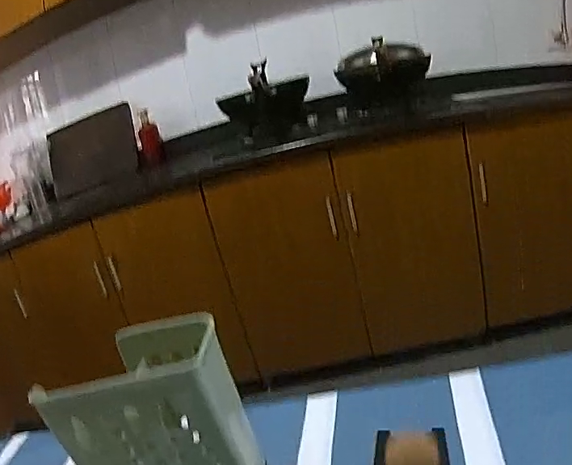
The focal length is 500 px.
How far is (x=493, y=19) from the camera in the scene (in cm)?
171.1

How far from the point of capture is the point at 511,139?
129.9cm

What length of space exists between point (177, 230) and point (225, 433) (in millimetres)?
1227

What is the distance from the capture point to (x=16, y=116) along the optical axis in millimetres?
2016

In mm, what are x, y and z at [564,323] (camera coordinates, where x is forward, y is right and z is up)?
(1472, 936, -289)

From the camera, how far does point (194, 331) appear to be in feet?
1.044

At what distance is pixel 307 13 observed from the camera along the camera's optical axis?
1793 mm

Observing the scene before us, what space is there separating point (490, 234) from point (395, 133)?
1.367 feet

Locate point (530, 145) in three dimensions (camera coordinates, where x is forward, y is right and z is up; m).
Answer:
(1.296, 0.683, 0.272)

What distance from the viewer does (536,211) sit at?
134.8 centimetres

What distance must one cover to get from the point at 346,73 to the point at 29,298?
1301mm

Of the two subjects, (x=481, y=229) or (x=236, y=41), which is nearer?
(x=481, y=229)

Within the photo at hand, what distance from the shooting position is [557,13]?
166.2 centimetres

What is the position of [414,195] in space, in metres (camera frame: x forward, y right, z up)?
(1.377, 0.360, 0.110)

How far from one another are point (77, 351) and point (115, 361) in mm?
152

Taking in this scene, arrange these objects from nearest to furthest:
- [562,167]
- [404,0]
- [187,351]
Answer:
[187,351], [562,167], [404,0]

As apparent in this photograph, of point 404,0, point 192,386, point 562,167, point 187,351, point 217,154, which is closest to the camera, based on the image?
point 192,386

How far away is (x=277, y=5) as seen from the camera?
1.799 meters

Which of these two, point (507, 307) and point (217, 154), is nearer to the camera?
point (507, 307)

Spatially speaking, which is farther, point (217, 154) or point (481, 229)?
point (217, 154)

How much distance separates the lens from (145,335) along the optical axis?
12.94 inches

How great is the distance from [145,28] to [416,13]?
1061 millimetres

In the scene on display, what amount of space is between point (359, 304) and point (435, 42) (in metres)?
1.054
